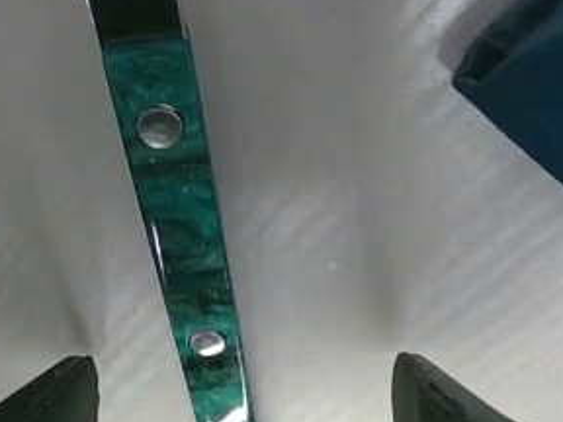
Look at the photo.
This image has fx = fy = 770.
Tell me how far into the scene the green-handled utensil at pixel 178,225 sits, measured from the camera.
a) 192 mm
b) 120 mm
b
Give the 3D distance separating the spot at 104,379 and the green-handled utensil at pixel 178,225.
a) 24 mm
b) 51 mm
b
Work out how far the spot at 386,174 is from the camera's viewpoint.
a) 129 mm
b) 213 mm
a
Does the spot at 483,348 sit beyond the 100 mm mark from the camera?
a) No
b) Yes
b
